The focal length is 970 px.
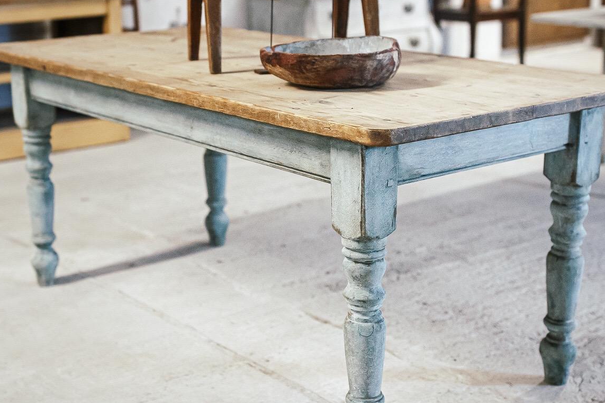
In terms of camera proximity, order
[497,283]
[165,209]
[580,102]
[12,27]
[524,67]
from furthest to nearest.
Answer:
1. [12,27]
2. [165,209]
3. [497,283]
4. [524,67]
5. [580,102]

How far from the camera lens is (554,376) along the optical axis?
242 centimetres

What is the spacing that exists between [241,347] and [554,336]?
865 mm

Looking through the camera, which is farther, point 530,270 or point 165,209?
point 165,209

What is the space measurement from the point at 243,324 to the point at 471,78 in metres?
1.03

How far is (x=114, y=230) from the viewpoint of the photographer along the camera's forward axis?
12.6 feet

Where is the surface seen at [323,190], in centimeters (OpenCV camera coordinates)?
(9, -5, 436)

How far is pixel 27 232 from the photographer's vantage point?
3837 mm

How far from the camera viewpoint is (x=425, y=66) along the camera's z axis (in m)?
2.57

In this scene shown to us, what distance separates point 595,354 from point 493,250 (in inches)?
35.4

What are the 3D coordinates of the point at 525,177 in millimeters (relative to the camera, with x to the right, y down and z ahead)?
(1050, -113, 4529)

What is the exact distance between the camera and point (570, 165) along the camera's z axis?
2222 mm

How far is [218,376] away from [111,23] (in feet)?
10.3

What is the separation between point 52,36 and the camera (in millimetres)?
5498

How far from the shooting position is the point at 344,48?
7.76ft

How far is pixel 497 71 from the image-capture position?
96.4 inches

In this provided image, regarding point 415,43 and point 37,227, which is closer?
point 37,227

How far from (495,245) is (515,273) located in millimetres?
310

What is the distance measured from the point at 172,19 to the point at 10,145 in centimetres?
153

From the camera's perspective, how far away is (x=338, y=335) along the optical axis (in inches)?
109

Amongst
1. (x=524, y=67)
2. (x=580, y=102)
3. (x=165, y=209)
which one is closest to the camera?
(x=580, y=102)

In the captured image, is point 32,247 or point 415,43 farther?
point 415,43

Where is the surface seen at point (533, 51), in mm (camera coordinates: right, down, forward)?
(1986, -1296, 8309)
